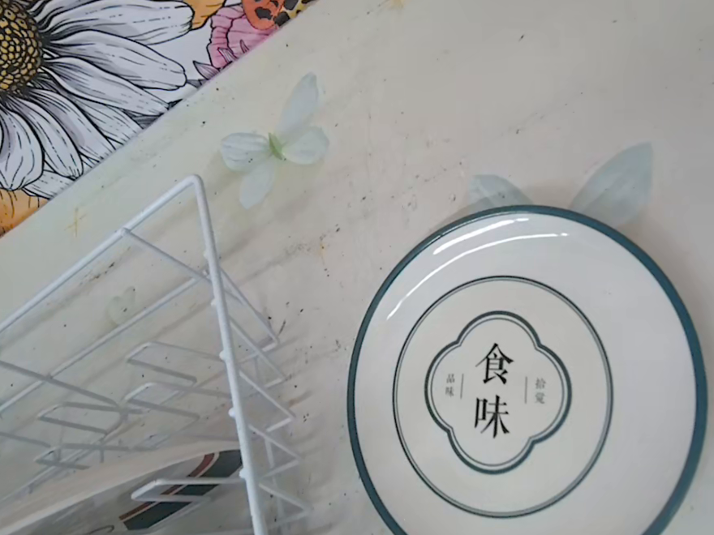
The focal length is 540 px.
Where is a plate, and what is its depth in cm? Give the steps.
Location: (526, 362)
Opposite edges: (349, 400), (705, 400)
Span in the image = 705 − 349 = 356 px
Actual span ≈ 17.9 cm
Distance = focal length × actual span / span in the image = 540 × 17.9 / 356 = 27.2 cm
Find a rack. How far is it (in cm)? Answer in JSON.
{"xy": [114, 369], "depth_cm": 45.2}
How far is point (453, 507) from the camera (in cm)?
27.2
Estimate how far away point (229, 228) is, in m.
0.434
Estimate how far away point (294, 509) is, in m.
0.330
